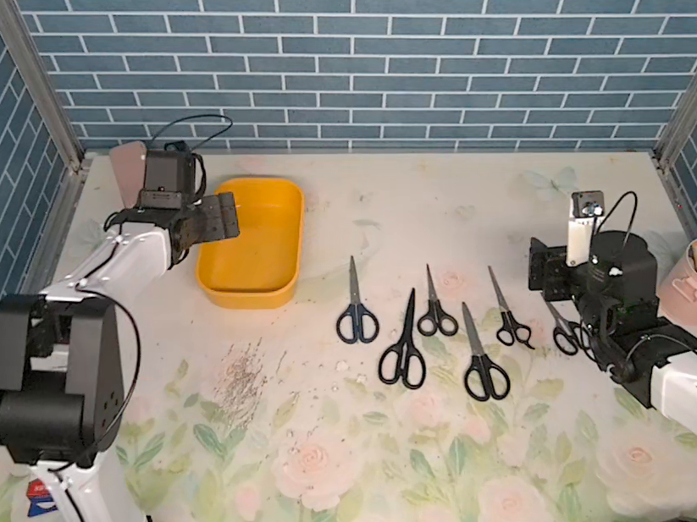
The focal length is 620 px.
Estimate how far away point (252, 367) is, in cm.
94.2
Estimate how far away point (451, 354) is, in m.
0.961
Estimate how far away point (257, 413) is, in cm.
89.8
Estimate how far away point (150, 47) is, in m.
1.089
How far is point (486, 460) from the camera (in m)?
0.867
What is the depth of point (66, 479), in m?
0.535
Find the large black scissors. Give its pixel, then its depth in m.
(404, 361), 0.948 m
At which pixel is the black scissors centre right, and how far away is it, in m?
(485, 380), 0.930 m
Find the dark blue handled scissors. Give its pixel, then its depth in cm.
(356, 323), 99.1 cm
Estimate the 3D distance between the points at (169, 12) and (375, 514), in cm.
83.3
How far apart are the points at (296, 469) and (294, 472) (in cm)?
0.5
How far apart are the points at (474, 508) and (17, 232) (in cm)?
84.8
